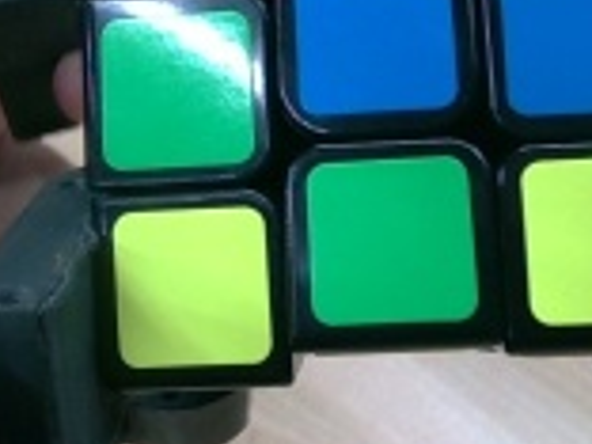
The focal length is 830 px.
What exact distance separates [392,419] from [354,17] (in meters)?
0.20

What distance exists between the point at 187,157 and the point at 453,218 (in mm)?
24

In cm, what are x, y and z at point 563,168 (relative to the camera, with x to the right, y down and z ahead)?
(2.4, -0.5, 7.4)

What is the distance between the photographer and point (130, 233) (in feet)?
0.24

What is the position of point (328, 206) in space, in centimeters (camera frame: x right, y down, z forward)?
(0.3, -0.1, 7.4)

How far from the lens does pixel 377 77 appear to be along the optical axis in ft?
0.24

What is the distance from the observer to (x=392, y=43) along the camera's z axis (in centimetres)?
7.2

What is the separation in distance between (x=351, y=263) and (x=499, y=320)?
1.4 cm

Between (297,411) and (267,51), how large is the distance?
0.682 feet

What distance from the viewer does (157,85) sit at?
0.241ft

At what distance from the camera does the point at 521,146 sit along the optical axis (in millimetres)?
74

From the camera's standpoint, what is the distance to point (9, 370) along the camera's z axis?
6.3 centimetres

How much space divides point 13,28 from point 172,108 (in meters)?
0.11

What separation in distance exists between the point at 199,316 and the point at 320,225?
0.01 m

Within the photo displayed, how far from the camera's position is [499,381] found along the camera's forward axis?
260mm

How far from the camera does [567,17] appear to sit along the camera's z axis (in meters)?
0.07

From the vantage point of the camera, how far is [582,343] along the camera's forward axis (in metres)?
0.07

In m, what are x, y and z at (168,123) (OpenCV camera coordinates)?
(-0.011, -0.009, 0.073)
